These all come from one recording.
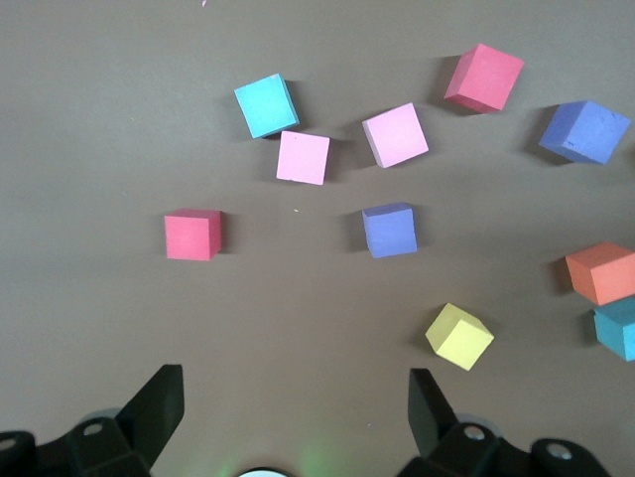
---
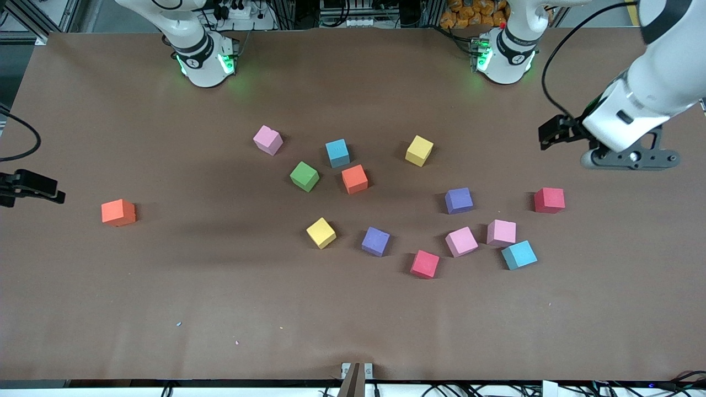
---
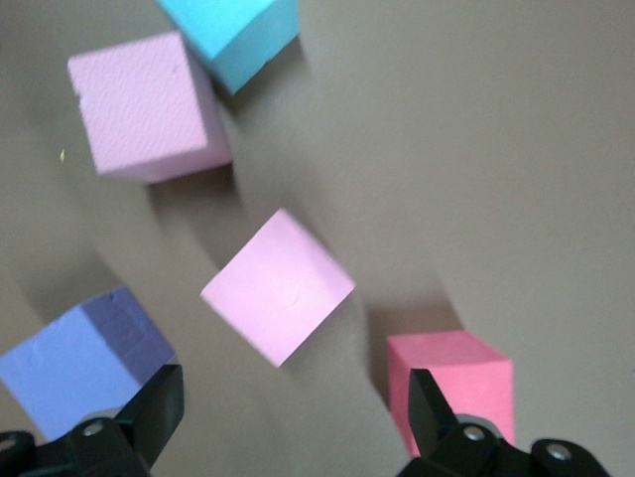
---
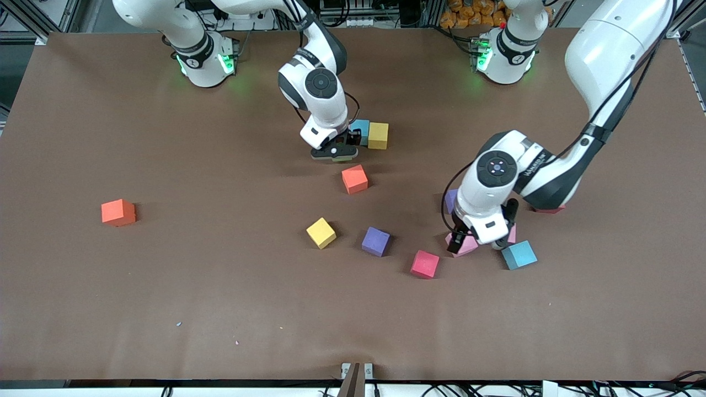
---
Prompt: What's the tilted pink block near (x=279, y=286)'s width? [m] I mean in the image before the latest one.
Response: 0.066

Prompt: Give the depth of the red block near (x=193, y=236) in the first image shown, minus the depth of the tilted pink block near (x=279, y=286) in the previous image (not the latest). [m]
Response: 0.302

